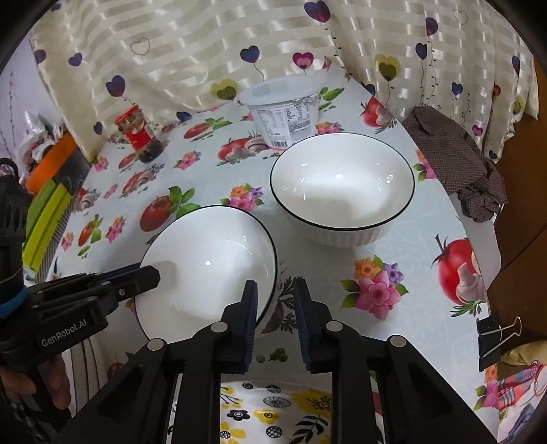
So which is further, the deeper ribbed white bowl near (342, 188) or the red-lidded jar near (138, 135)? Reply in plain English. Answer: My answer is the red-lidded jar.
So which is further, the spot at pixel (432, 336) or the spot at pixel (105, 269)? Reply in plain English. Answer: My answer is the spot at pixel (105, 269).
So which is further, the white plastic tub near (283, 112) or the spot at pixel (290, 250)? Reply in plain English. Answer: My answer is the white plastic tub near (283, 112).
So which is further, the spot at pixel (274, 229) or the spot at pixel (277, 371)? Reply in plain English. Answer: My answer is the spot at pixel (274, 229).
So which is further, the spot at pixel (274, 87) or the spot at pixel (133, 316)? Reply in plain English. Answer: My answer is the spot at pixel (274, 87).
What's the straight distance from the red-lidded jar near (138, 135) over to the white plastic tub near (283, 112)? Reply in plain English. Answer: That's roughly 33.2cm.
